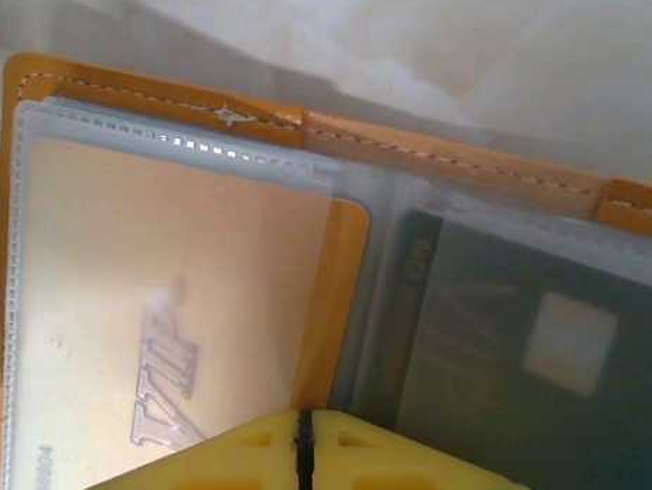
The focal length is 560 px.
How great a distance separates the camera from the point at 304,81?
0.295 feet

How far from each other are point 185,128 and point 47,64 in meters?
0.032

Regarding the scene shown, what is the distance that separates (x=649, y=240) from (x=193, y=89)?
0.068m

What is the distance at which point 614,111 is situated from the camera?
0.075 m

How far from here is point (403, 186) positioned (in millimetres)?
79

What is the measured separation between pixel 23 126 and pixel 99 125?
1.2cm

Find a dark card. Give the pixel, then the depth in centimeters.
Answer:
(559,363), 7.7 centimeters

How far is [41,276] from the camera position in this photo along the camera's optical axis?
8.9 cm

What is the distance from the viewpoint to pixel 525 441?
81mm

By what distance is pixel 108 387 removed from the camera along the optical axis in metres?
0.094

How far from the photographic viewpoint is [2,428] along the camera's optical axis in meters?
0.104

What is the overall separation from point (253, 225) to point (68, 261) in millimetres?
32

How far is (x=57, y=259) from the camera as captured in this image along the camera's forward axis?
0.088 m

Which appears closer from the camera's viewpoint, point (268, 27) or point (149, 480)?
point (149, 480)

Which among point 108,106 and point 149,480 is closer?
point 149,480

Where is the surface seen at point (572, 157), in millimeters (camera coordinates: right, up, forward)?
(34, 12, 78)

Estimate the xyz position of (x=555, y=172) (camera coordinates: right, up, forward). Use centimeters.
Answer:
(3.1, 1.0, 7.6)
